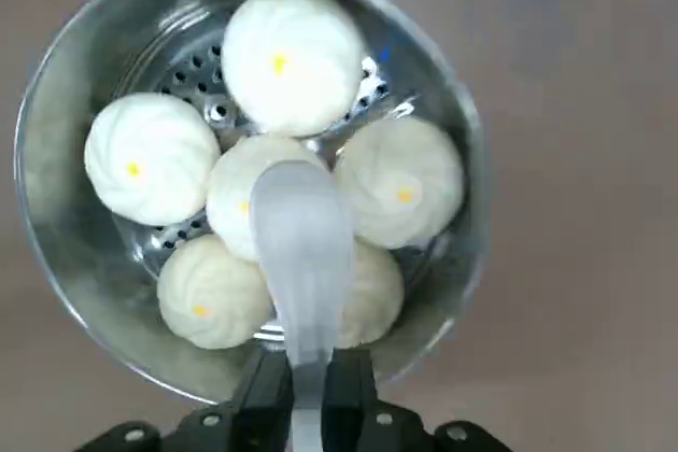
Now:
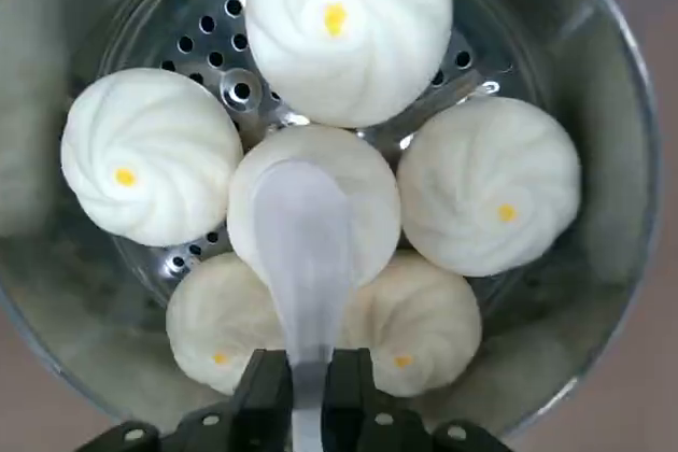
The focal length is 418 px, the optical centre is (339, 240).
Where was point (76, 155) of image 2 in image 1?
[97, 155]
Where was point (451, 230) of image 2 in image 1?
[370, 212]
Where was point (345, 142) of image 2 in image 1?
[294, 148]
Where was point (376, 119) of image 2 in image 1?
[312, 131]
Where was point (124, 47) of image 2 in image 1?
[133, 78]
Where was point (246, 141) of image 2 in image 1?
[223, 147]
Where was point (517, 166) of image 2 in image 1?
[413, 164]
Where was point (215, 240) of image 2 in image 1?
[198, 226]
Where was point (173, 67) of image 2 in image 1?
[170, 92]
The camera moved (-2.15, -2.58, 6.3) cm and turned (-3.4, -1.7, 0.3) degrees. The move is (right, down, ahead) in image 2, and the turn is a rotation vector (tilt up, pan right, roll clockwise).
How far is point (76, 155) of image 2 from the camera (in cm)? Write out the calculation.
Same point in image 1: (97, 155)
Lens distortion: small
With the camera's turn undone = (97, 155) rotated by (3.4, 1.7, -0.3) degrees = (110, 132)
Parallax in x = 110 − 76 = 34 px
Pixels from centre = 110 − 339 = -229 px
Depth = (focal length × move right − pixels from centre × move ahead) ÷ parallax = (418 × (-2.15) − (-229) × 6.3) ÷ 34 = (-898.7 − (-1442.7)) ÷ 34 = 544 ÷ 34 = 16.0 cm
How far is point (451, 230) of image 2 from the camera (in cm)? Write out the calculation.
Same point in image 1: (370, 212)
Lens distortion: small
With the camera's turn undone = (370, 212) rotated by (3.4, 1.7, -0.3) degrees = (383, 187)
Parallax in x = 383 − 451 = -68 px
Pixels from centre = 383 − 339 = 44 px
Depth = (focal length × move right − pixels from centre × move ahead) ÷ parallax = (418 × (-2.15) − 44 × 6.3) ÷ (-68) = (-898.7 − 277.2) ÷ (-68) = -1175.9 ÷ (-68) = 17.3 cm
